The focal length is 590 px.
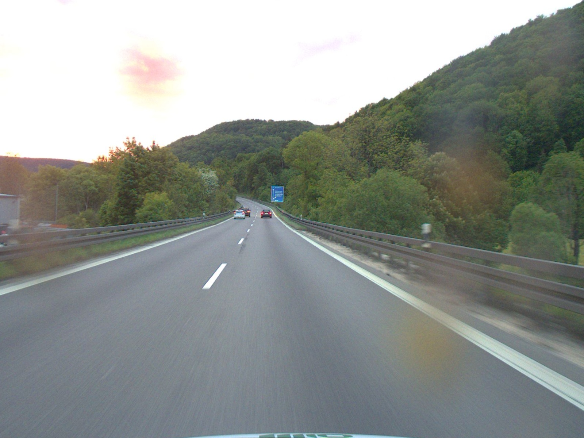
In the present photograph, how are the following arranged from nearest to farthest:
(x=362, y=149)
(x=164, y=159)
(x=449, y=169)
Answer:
(x=449, y=169) → (x=164, y=159) → (x=362, y=149)

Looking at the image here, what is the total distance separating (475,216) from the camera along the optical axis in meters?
68.9

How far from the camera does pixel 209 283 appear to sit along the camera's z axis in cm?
1299

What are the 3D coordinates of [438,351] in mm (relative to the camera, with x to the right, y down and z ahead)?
(1702, 1474, 6924)

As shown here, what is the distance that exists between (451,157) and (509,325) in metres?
61.1

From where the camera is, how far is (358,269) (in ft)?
55.1

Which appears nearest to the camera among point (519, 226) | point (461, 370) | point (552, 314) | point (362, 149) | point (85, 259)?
point (461, 370)

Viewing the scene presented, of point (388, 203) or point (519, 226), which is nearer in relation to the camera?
point (519, 226)

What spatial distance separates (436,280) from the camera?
47.1 ft

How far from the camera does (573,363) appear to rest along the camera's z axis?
21.6 ft

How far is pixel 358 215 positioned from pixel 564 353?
5501 cm

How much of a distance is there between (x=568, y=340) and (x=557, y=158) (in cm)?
6475

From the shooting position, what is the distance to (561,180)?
66.6 meters

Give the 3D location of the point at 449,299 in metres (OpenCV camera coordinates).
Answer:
(2.98, 1.45, 11.25)

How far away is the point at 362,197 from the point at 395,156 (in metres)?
13.4

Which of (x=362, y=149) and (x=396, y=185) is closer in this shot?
(x=396, y=185)

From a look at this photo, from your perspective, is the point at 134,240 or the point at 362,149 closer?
the point at 134,240

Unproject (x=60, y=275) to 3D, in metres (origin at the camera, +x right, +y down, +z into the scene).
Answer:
(-5.66, 1.31, 14.23)

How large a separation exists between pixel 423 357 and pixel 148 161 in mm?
67314

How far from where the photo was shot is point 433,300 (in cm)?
1113

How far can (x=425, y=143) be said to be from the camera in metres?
76.7

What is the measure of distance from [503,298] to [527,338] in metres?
2.95

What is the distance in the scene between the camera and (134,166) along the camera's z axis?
6994 centimetres
